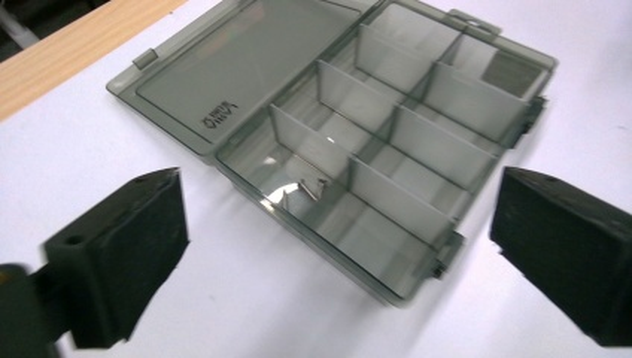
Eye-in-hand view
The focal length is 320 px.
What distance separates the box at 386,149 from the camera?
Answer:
0.230 m
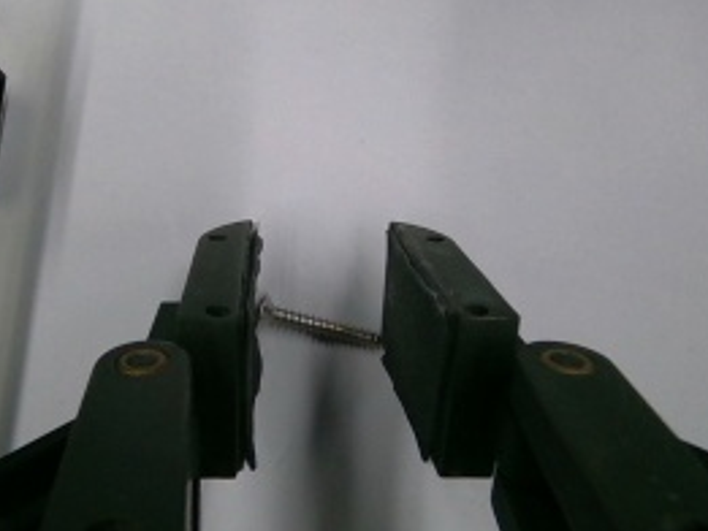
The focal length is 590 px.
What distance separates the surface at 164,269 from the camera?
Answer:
0.108 m
